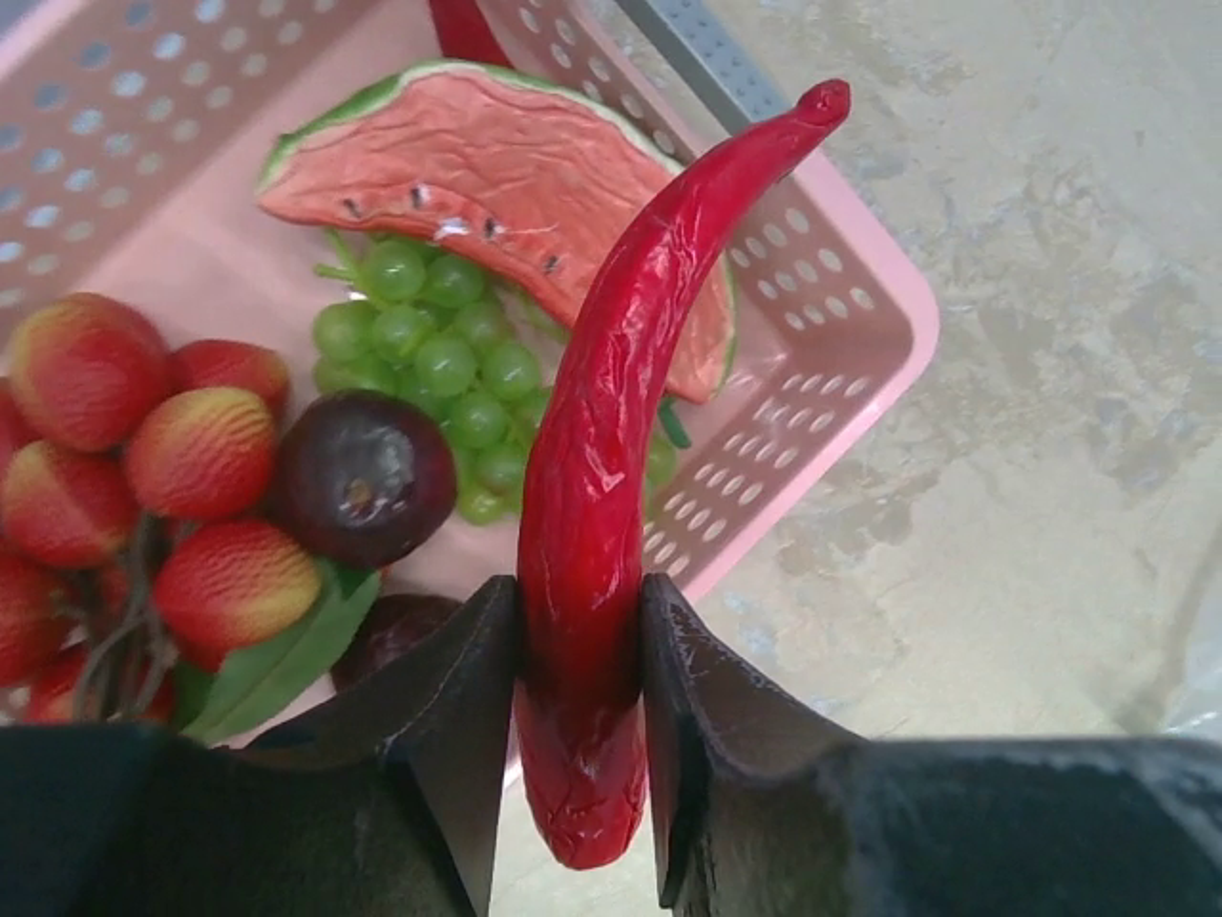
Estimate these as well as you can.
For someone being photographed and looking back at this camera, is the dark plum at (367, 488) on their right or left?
Right
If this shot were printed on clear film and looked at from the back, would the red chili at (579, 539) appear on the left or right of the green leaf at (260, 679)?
Left
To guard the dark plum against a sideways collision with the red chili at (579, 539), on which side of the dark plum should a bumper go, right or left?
Right
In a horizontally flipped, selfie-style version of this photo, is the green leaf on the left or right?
Right
